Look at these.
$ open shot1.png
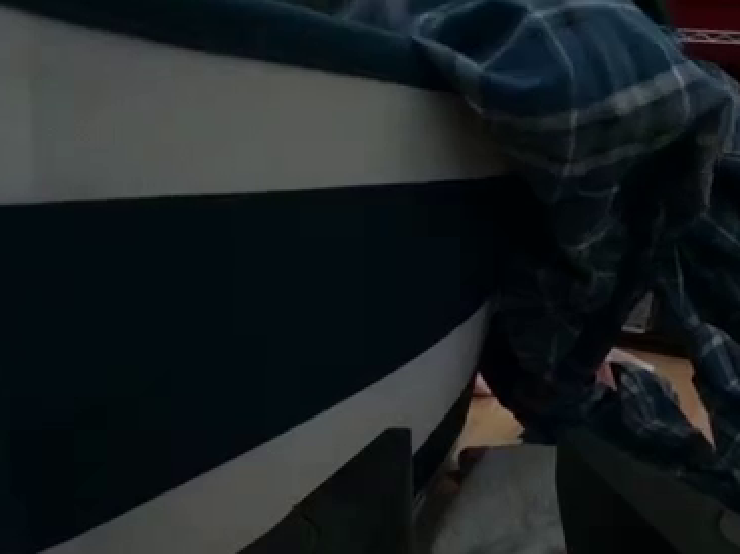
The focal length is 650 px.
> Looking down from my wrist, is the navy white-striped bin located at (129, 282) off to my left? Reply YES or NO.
YES
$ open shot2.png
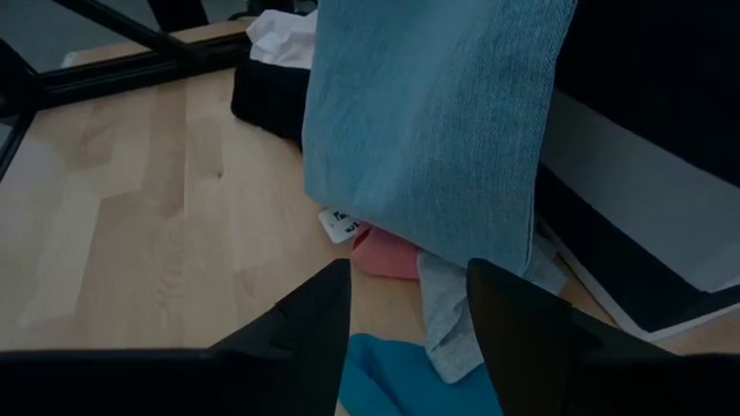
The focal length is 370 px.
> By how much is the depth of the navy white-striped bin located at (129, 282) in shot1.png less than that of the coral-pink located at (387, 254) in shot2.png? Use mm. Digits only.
195
